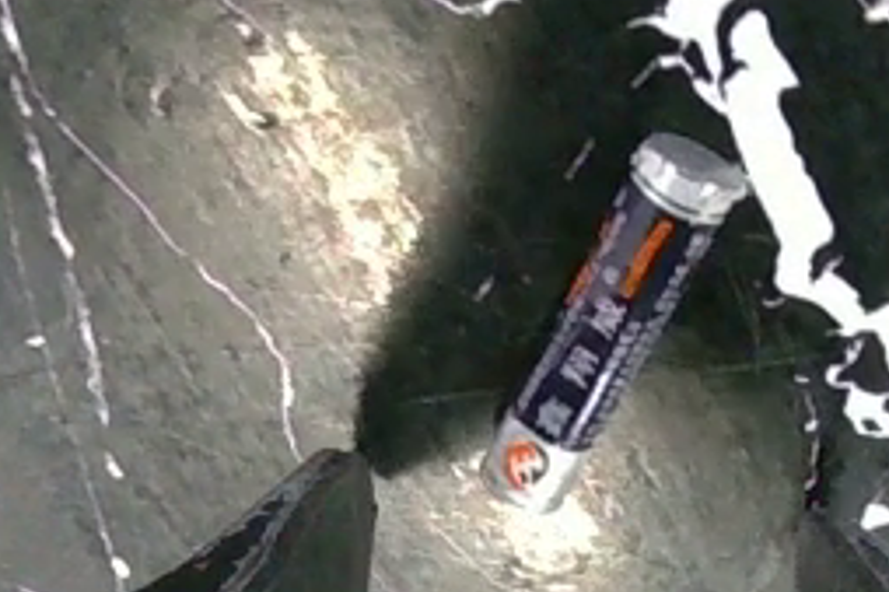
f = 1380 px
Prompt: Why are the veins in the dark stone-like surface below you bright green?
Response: The veins aren't bright green; they are white or pale.

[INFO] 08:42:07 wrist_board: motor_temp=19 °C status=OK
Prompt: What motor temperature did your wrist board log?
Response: 19 °C

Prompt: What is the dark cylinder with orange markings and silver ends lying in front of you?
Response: A battery

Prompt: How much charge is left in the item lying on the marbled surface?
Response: I can't tell from the photo.

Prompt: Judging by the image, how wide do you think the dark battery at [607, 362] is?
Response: Roughly 1.0 centimeters

